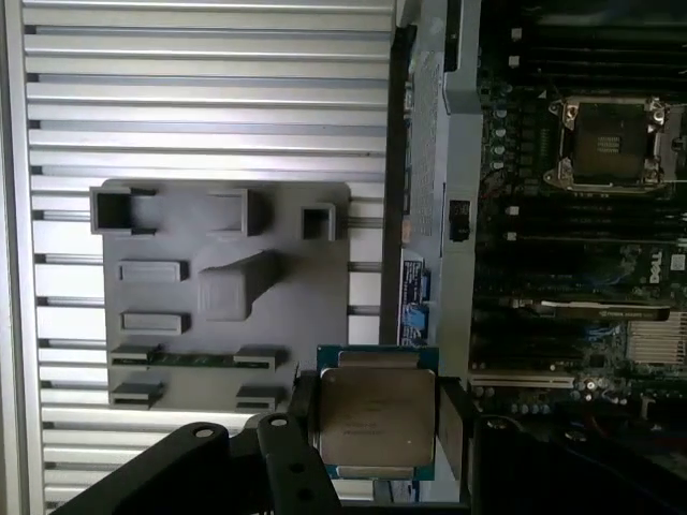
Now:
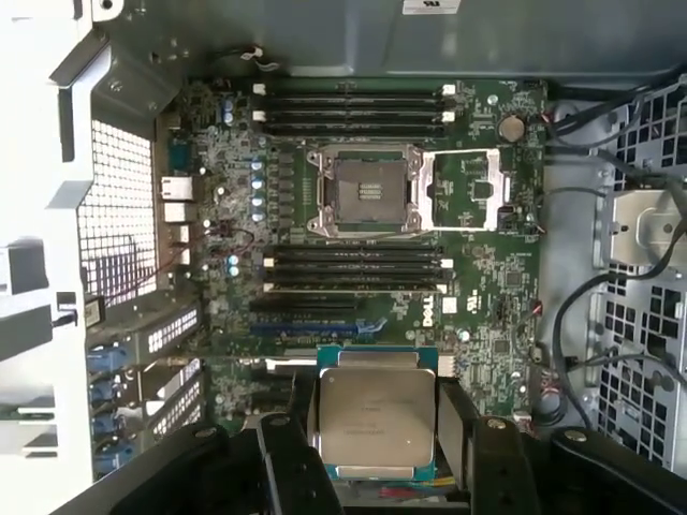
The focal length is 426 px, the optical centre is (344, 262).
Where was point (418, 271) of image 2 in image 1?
[649, 227]
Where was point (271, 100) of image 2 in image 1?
[520, 46]
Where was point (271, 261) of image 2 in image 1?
[516, 209]
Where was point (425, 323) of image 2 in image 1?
[652, 280]
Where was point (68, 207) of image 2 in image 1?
[470, 113]
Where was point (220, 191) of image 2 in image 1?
hidden
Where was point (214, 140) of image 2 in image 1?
hidden
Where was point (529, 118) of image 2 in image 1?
out of view
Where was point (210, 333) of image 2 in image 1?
hidden
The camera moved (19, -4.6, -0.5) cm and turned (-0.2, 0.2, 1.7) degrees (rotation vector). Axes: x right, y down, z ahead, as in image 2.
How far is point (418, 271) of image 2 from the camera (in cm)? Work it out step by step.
Match in image 1: (649, 227)
Lens distortion: small
With the camera's turn undone = (649, 227) rotated by (0.2, -0.2, -1.7) degrees = (646, 217)
Shift in x = 646 − 418 = 228 px
Pixels from centre = 646 − 344 = 302 px
Depth = (focal length × move right − pixels from centre × move ahead) ÷ shift = (426 × 19 − 302 × (-0.5)) ÷ 228 = (8094 − (-151)) ÷ 228 = 8245 ÷ 228 = 36.2 cm
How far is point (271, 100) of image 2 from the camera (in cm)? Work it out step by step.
Match in image 1: (520, 46)
Lens distortion: small
With the camera's turn undone = (520, 46) rotated by (0.2, -0.2, -1.7) degrees = (512, 39)
Shift in x = 512 − 271 = 241 px
Pixels from centre = 512 − 344 = 168 px
Depth = (focal length × move right − pixels from centre × move ahead) ÷ shift = (426 × 19 − 168 × (-0.5)) ÷ 241 = (8094 − (-84)) ÷ 241 = 8178 ÷ 241 = 33.9 cm
